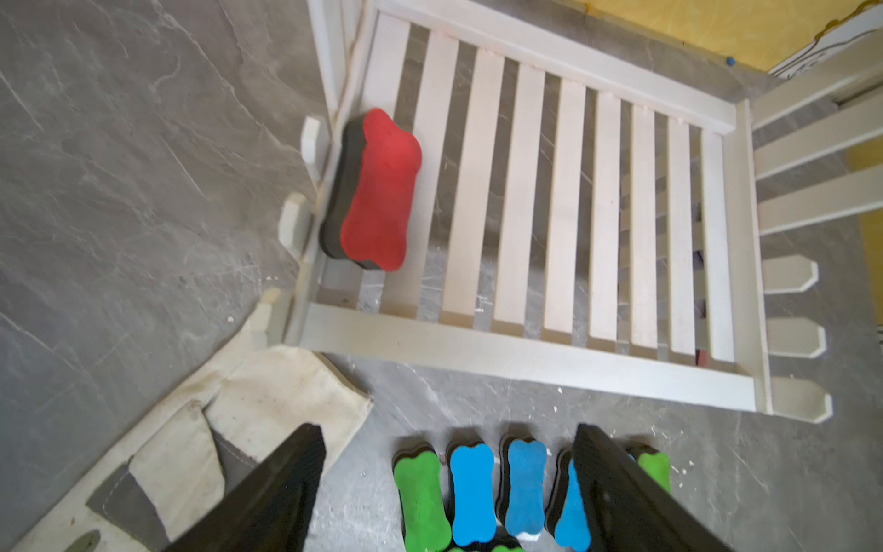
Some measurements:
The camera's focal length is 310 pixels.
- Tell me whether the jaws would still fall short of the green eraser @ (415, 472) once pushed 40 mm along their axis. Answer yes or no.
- yes
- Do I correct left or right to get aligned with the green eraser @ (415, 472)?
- I'd say left.
